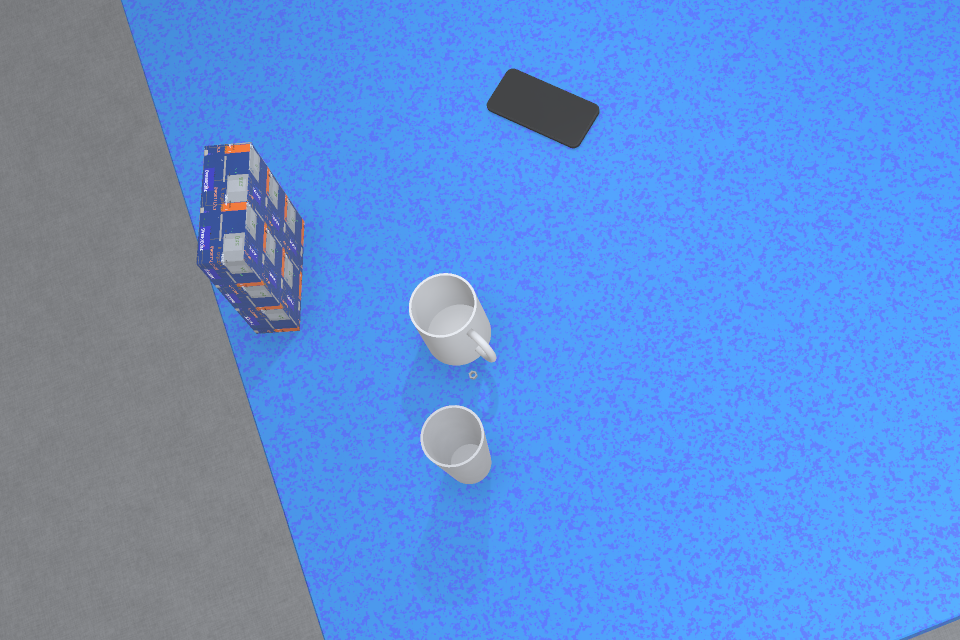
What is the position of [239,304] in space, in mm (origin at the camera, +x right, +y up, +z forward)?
(-300, 19, 2049)

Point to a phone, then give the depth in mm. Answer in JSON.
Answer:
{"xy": [543, 108], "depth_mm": 2179}

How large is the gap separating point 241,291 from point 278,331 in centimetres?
13.9

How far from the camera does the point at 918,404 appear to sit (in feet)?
6.400

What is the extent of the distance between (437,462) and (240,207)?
382 mm

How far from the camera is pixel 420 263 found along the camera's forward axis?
7.015ft

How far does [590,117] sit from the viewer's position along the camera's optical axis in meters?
2.161

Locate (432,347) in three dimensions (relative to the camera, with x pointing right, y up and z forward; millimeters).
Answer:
(-59, -34, 2035)

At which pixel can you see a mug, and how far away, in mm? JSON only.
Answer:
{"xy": [448, 314], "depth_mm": 2100}

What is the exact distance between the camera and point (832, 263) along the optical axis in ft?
6.676

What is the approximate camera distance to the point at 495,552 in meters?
1.979

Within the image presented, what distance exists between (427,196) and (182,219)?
1.235 meters

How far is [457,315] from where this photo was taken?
2.097 metres

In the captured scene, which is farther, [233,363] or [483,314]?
[233,363]

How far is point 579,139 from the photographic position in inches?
84.75

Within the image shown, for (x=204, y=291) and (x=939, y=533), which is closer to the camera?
(x=939, y=533)

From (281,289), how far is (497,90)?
40.8 cm

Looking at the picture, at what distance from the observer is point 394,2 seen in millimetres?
2293

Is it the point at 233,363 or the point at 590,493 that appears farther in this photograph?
the point at 233,363
